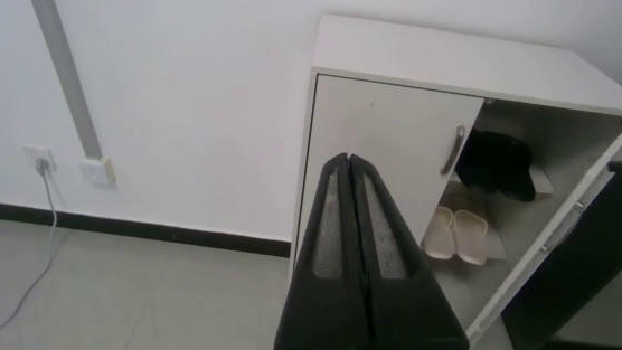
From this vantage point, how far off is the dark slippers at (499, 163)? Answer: ~67.8 cm.
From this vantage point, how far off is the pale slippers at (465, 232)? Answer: ~81.4 cm.
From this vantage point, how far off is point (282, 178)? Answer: ~93.6 cm.
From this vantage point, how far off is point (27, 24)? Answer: ~73.8 cm.
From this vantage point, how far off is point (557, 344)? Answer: ~87.9 cm.
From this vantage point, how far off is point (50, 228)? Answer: ~110.2 cm.
